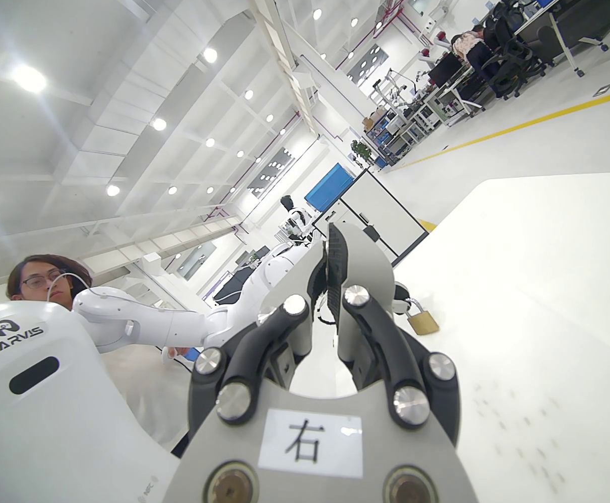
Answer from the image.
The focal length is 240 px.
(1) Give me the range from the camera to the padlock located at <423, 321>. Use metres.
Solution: ~0.395 m
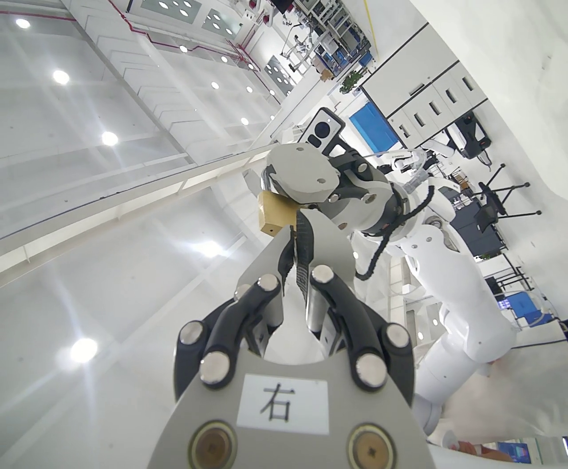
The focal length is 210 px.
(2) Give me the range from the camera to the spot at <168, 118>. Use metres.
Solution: ~3.479 m
